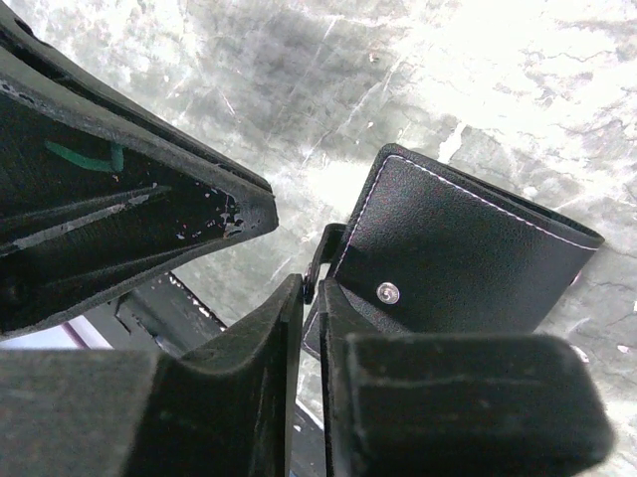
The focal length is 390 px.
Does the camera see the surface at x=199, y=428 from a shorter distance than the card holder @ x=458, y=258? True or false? true
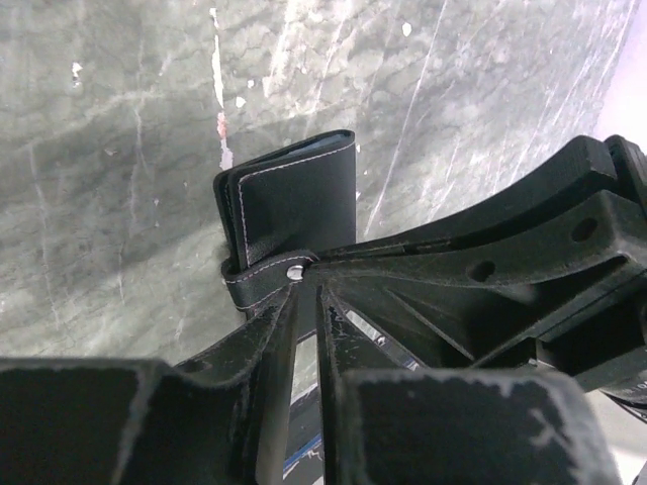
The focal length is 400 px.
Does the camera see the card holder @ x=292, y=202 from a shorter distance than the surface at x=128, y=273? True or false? false
